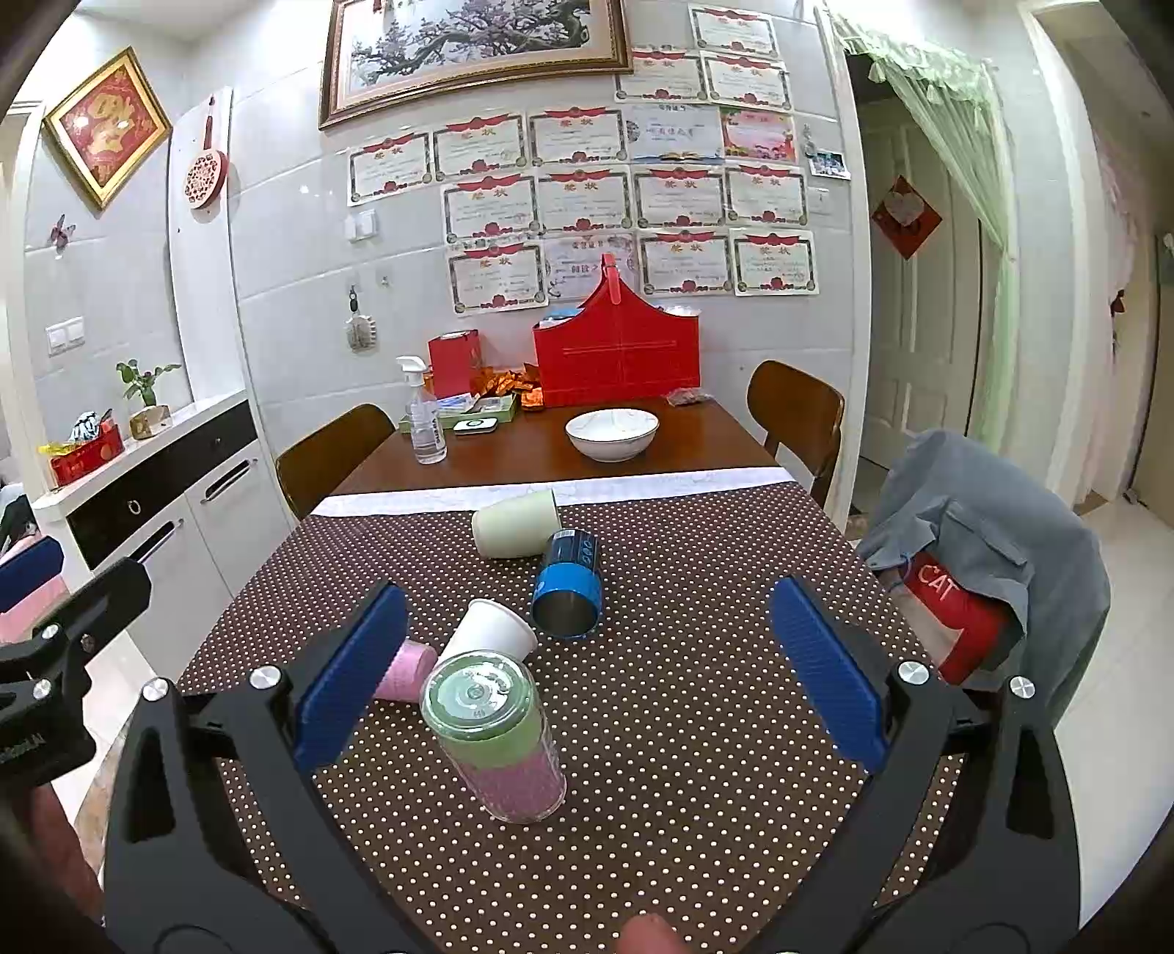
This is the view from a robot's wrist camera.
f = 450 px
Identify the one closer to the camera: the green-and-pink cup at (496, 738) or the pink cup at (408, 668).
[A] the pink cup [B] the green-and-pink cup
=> [B] the green-and-pink cup
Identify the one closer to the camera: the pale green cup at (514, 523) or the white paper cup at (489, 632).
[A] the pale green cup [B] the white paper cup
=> [B] the white paper cup
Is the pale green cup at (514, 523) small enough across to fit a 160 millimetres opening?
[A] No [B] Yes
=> [B] Yes
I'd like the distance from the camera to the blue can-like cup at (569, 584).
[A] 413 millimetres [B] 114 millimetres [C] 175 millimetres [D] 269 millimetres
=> [A] 413 millimetres
